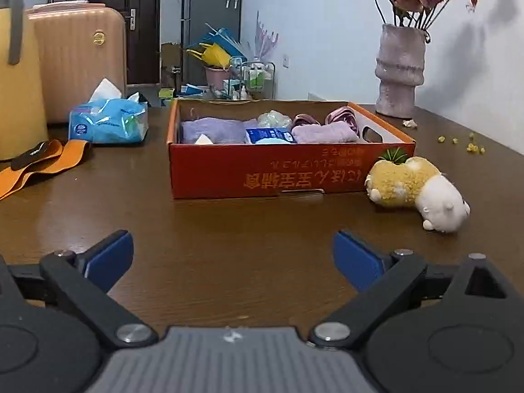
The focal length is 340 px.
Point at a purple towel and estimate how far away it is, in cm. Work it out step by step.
Pixel: (335, 133)
Endpoints: (292, 134), (354, 131)
Apparent size = sqrt((354 - 292)**2 + (134 - 131)**2) = 62 px
True size ~ 10.2 cm
Depth = focal length * true size / apparent size = 340 * 10.2 / 62 = 55.9 cm
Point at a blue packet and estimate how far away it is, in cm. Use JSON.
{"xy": [103, 120], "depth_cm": 54.0}
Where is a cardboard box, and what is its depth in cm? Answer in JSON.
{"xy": [202, 169], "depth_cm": 39.0}
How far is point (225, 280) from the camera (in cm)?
27.8
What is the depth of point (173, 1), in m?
4.484
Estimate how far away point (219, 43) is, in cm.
285.5
